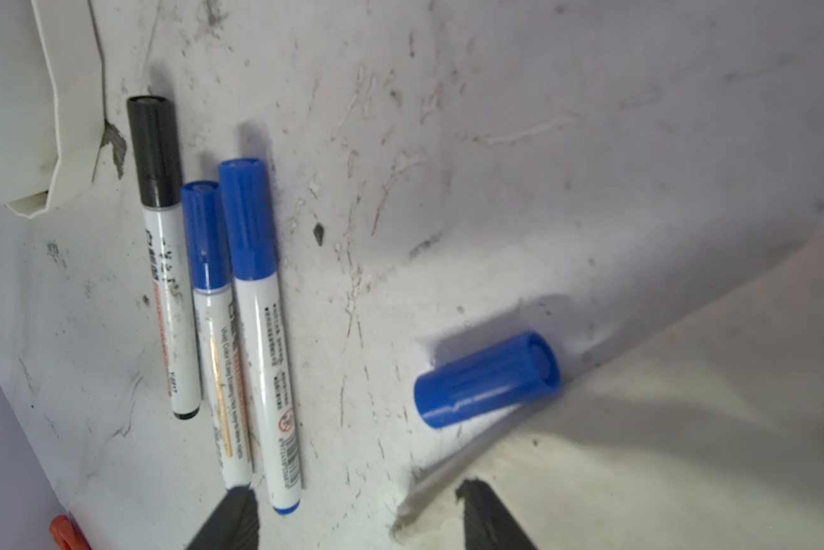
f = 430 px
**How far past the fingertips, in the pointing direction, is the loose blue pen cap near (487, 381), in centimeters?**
~1.7 cm

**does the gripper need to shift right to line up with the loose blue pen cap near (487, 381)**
yes

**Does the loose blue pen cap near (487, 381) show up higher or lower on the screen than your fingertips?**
higher

